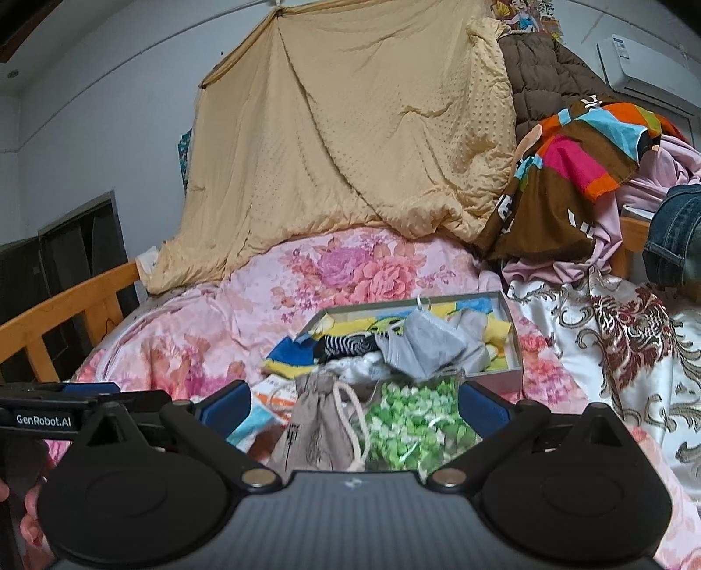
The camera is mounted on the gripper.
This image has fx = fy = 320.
The distance from the camera to the spot at pixel (x=200, y=53) is 1025 millimetres.
The distance from the camera to the spot at pixel (x=229, y=254) is 872 millimetres.
The distance from the camera to the spot at pixel (x=454, y=430) is 278 millimetres.
The distance from the camera to the spot at pixel (x=540, y=383) is 349 millimetres.
